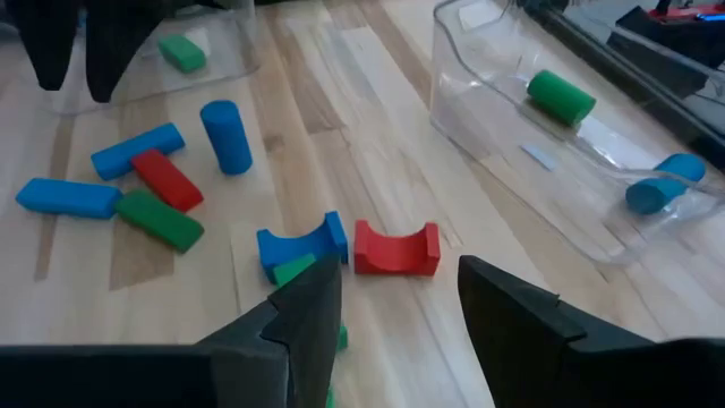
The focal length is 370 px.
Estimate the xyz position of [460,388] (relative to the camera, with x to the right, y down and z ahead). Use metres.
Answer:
(0.056, 0.116, 0.230)

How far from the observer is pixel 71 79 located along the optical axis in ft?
1.348

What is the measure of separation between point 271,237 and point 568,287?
22.3cm

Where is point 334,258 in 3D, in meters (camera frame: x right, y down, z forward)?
(-0.011, 0.015, 0.104)

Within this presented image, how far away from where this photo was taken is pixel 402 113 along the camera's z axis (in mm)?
389

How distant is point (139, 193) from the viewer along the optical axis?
0.301 m

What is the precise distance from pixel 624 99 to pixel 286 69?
391 millimetres

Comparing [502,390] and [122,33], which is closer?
[502,390]

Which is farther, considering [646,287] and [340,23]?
[340,23]

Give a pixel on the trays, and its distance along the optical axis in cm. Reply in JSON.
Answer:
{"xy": [544, 135], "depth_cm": 37.3}

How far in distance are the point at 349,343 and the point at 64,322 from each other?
198 millimetres

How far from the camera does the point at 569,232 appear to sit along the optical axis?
302mm

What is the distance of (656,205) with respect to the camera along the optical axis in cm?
29.6

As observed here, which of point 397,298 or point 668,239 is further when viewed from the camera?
point 668,239

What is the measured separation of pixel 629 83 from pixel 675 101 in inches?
2.01

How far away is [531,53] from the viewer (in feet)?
1.519

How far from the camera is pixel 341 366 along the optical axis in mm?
237

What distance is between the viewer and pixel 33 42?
23.0 centimetres
